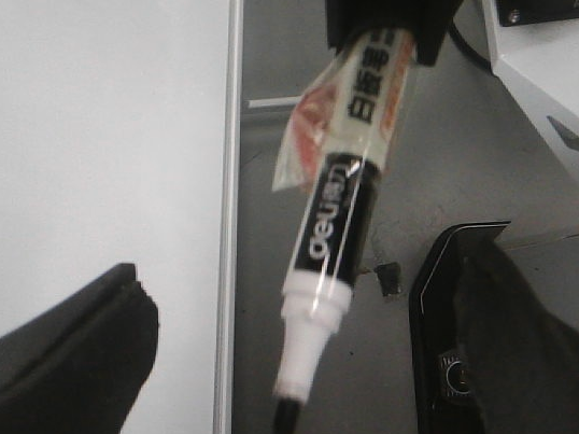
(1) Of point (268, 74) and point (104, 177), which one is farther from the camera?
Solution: Point (268, 74)
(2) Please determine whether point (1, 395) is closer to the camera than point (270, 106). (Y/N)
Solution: Y
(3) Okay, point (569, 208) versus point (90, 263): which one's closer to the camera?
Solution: Point (90, 263)
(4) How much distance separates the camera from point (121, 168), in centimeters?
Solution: 39.2 centimeters
